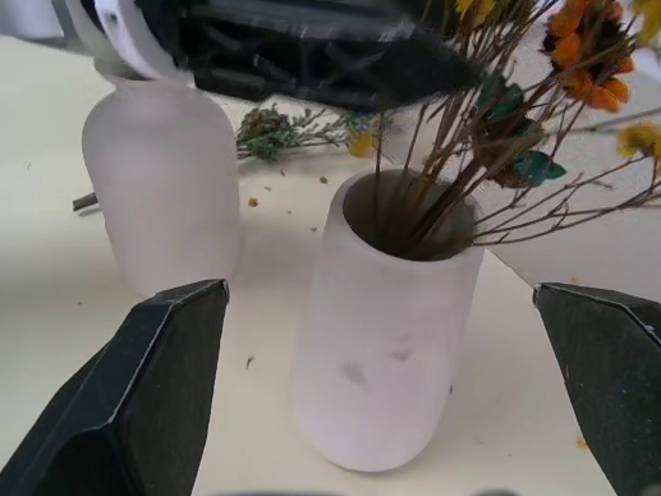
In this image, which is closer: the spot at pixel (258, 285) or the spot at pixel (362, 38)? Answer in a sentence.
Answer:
The spot at pixel (362, 38) is in front.
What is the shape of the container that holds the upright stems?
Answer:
The container is roughly cylindrical, with rounded lower edges.
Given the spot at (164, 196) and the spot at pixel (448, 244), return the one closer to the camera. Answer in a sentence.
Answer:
The spot at pixel (448, 244) is nearer the lens.
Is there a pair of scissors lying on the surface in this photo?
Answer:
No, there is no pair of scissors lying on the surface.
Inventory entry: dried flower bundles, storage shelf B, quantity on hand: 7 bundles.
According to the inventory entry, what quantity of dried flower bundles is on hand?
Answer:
The quantity on hand is 7 bundles.
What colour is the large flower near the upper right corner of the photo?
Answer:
The large flower near the upper right corner is orange.
